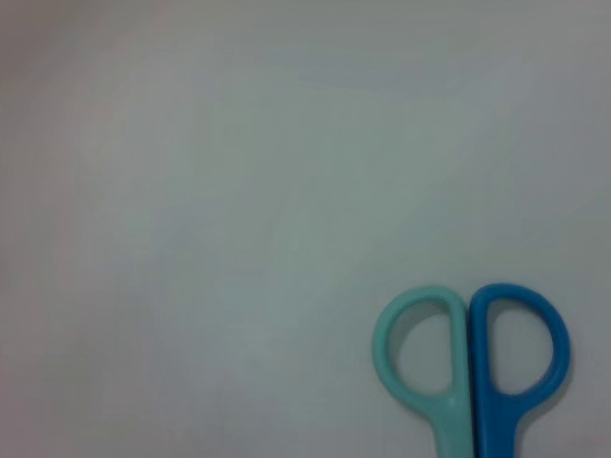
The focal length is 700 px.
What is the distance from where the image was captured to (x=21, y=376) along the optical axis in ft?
0.712

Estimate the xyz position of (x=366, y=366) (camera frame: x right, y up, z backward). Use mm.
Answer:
(18, -40, -207)

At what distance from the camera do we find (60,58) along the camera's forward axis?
0.227 meters

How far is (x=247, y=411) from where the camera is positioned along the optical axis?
209 millimetres

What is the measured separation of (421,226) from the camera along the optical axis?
0.210 metres

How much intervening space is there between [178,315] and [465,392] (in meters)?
0.087

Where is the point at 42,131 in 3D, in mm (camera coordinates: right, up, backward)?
(-84, 31, -225)

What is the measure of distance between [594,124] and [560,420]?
8.5cm

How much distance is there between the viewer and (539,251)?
206mm

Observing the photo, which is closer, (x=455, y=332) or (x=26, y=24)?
(x=455, y=332)

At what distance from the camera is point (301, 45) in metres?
0.220

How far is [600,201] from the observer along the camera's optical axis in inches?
8.10

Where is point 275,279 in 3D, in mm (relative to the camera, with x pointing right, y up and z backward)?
(-9, -15, -213)

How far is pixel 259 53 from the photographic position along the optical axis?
0.221m

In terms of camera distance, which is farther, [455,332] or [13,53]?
[13,53]

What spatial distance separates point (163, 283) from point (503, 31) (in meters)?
0.128

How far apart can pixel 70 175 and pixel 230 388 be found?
3.31 inches

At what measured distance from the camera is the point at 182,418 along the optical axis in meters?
0.211

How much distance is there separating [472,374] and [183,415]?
0.281ft

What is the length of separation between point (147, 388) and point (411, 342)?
80 mm
